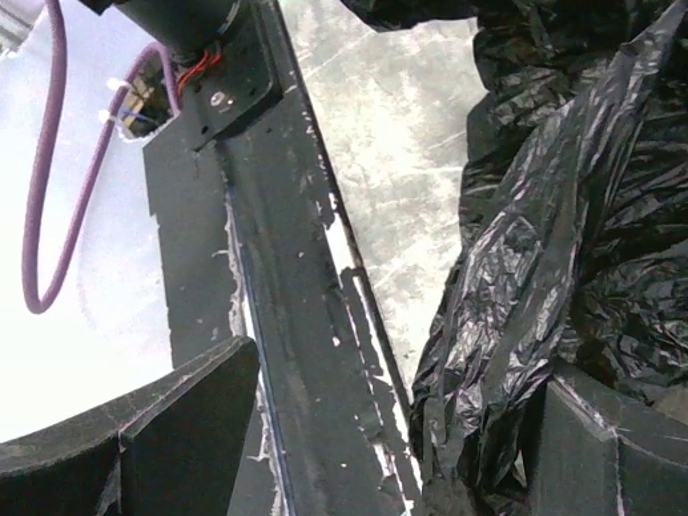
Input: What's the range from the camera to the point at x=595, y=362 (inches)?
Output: Somewhere near 6 inches.
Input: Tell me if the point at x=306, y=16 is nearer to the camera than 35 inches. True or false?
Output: true
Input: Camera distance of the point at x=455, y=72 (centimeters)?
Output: Its depth is about 28 centimeters.
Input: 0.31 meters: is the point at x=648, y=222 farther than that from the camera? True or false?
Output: false
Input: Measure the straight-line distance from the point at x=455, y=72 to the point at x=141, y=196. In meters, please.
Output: The distance is about 0.22 meters.
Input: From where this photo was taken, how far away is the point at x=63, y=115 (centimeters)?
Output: Roughly 52 centimeters from the viewpoint.
